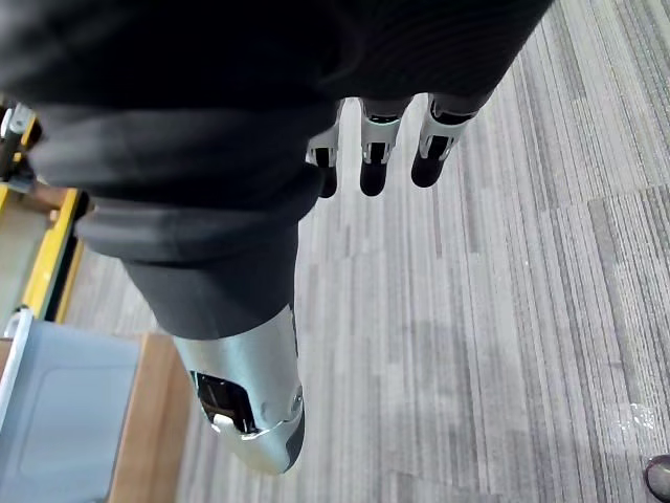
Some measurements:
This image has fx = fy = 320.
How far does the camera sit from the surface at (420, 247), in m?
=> It's 0.701 meters away.
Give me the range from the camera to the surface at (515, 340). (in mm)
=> It's 544 millimeters away.
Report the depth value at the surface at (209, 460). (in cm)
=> Approximately 95.5 centimeters.
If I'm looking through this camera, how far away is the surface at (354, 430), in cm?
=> Roughly 68.2 centimeters from the viewpoint.
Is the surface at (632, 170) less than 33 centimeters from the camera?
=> no
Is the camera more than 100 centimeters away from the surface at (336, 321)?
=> no
